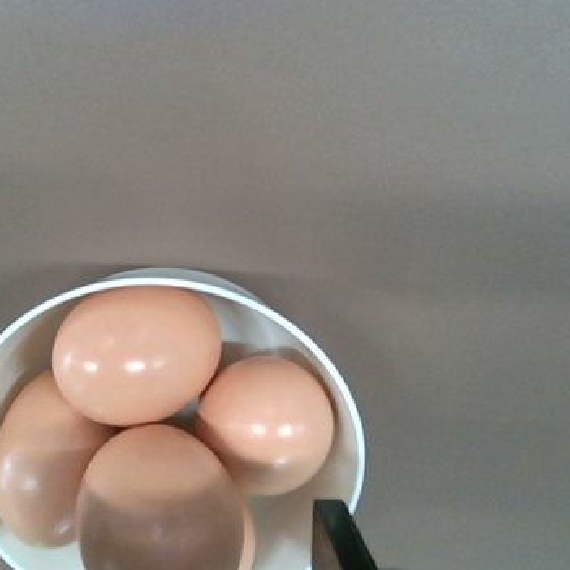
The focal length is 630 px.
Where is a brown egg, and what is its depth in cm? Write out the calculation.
Location: (158, 502)
Edges: (78, 526), (242, 526)
Size in the image = 242 − 78 = 164 px
Real size ≈ 4.4 cm
Distance = focal length × real size ÷ size in the image = 630 × 4.4 ÷ 164 = 16.9 cm
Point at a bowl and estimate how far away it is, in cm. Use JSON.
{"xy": [18, 356], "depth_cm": 19.3}
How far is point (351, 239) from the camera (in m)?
0.201
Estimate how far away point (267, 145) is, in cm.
19.2
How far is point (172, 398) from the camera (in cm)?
18.2
